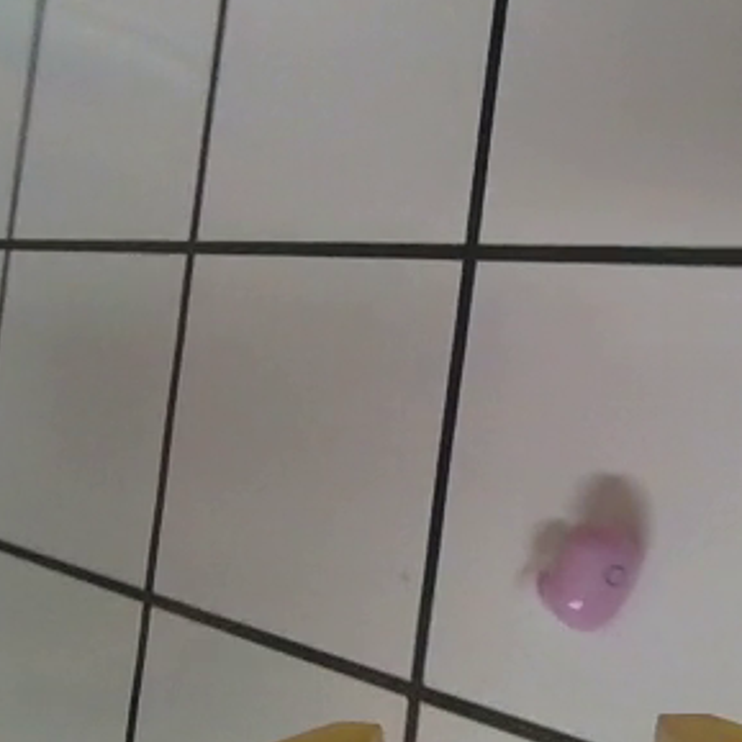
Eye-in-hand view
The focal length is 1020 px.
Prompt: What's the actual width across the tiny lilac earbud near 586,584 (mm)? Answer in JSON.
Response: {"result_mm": 15}

